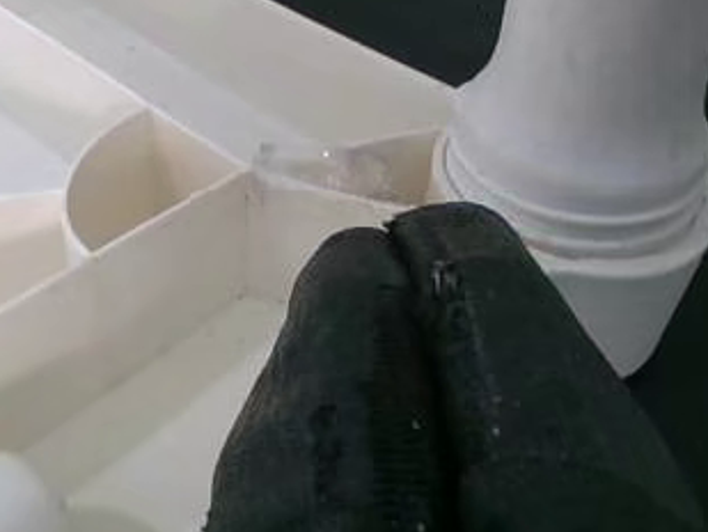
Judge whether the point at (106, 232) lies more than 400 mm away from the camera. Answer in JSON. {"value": false}
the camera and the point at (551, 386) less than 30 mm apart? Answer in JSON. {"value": false}
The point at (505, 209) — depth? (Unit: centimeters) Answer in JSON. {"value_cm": 16.8}
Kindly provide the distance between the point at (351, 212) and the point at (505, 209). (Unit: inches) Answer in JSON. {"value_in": 1.1}
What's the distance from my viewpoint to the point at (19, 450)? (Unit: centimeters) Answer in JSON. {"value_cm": 15.9}
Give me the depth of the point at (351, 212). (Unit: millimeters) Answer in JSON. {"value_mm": 168}
